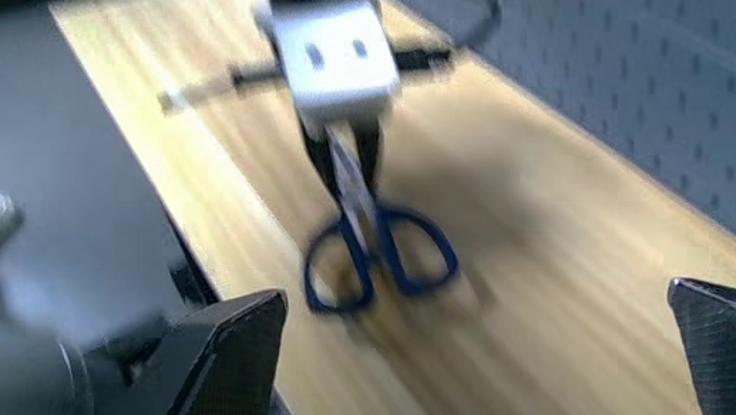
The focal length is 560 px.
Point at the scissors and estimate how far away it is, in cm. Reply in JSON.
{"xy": [360, 213], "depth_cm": 33.5}
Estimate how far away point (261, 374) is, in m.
0.088
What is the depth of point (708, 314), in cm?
9.0
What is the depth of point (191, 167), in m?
0.397
